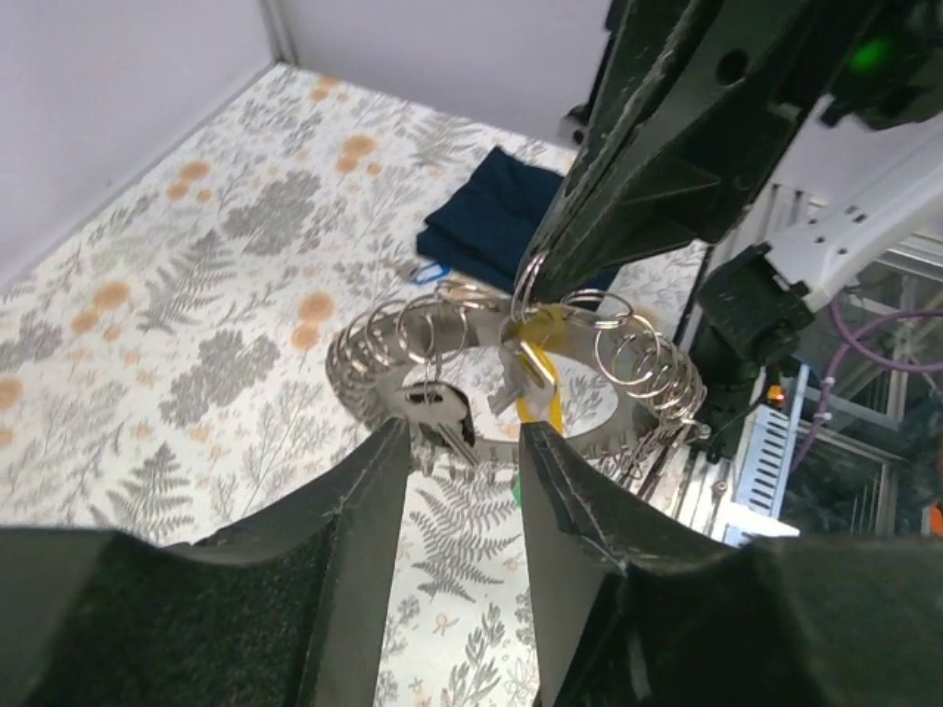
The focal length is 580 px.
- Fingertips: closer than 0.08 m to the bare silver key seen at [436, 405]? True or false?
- true
